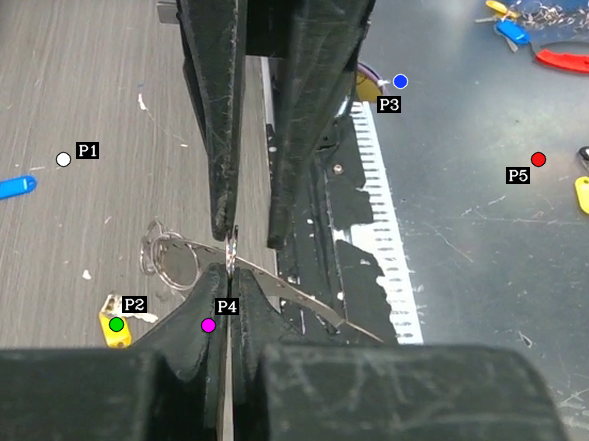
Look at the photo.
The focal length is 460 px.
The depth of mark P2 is 41.7 centimetres.
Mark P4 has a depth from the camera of 9.2 centimetres.
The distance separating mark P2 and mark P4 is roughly 36.6 centimetres.
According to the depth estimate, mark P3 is 60.3 centimetres from the camera.
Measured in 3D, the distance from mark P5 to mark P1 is 54.2 centimetres.
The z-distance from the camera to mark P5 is 55.8 centimetres.
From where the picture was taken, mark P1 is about 50.3 centimetres away.
